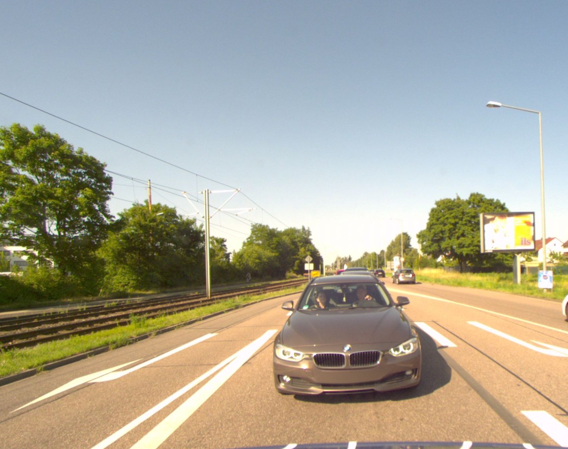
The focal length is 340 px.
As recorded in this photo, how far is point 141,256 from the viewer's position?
116ft

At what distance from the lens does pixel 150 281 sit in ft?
115

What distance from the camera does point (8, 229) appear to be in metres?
27.0

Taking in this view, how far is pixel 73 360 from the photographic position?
24.7ft

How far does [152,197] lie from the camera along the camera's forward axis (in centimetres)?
3900

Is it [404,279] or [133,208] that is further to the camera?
[133,208]

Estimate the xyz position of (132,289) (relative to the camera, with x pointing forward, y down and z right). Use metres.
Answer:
(33.29, 6.02, -12.92)

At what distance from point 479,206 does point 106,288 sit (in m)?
53.7

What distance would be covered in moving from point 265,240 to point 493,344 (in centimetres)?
6919

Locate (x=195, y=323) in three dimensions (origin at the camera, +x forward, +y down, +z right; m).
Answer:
(12.03, 3.42, -2.85)

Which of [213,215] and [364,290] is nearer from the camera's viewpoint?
[364,290]

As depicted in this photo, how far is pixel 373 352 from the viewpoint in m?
3.42

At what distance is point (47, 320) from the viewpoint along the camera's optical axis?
16181 millimetres

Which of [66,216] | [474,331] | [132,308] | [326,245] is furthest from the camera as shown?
[326,245]

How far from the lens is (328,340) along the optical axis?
150 inches

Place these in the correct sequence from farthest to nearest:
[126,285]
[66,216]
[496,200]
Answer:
[496,200] → [126,285] → [66,216]

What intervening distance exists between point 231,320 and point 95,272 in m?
20.6

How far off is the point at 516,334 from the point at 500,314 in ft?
12.5

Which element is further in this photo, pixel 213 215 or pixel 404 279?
pixel 404 279

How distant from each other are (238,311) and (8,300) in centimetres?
1609

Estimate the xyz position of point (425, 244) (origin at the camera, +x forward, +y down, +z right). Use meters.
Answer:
(58.98, 3.42, 26.29)

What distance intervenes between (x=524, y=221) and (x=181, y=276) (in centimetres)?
3404

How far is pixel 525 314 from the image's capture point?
10.1m
